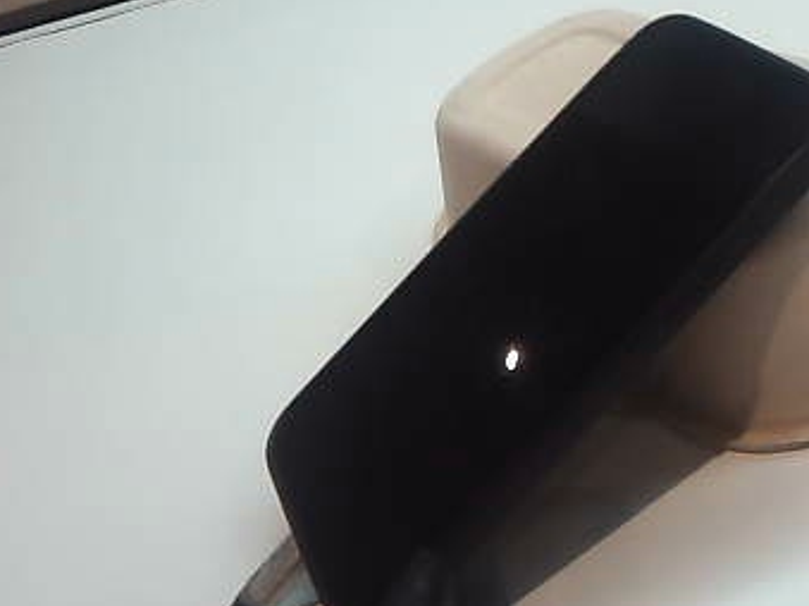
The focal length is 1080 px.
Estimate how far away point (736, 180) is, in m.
0.247
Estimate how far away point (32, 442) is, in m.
0.354
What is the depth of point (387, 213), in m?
0.405
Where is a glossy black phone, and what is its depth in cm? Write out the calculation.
Position in the image: (526, 325)
Edges: (306, 558), (774, 58)
Size in pixels = √((774 − 306)² + (558 − 58)²) = 685 px
Real size ≈ 16.1 cm
Distance = focal length × real size ÷ size in pixels = 1080 × 16.1 ÷ 685 = 25.4 cm
